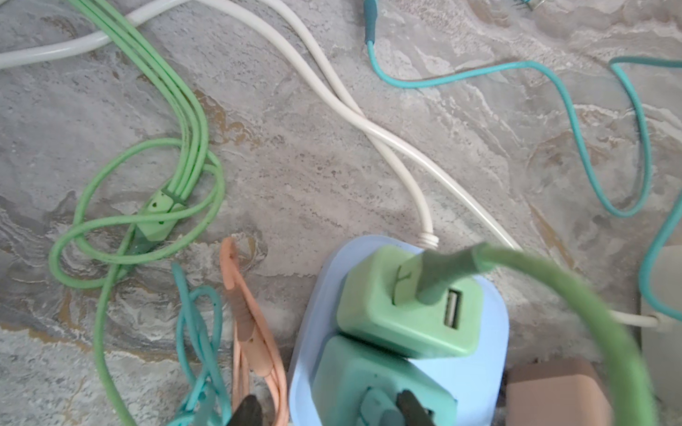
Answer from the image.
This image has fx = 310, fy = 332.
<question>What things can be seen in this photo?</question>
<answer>Charger blocks, coloured cables, white cords, a light blue base</answer>
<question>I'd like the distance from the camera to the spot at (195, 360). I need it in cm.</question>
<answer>15.3</answer>
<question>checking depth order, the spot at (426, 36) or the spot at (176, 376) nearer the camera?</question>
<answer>spot at (176, 376)</answer>
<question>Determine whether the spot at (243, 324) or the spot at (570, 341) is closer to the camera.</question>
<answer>spot at (243, 324)</answer>
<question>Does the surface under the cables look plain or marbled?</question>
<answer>Marbled</answer>
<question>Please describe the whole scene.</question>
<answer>Green and teal charger blocks sit on a light blue base, with a green cable running into the green block. Green, teal, orange-pink and white cables lie around it on a grey marbled surface. A pinkish block is partly visible near the bottom right.</answer>
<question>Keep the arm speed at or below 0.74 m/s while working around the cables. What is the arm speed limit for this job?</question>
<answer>0.74 m/s</answer>
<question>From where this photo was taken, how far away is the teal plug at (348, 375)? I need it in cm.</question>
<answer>9.7</answer>
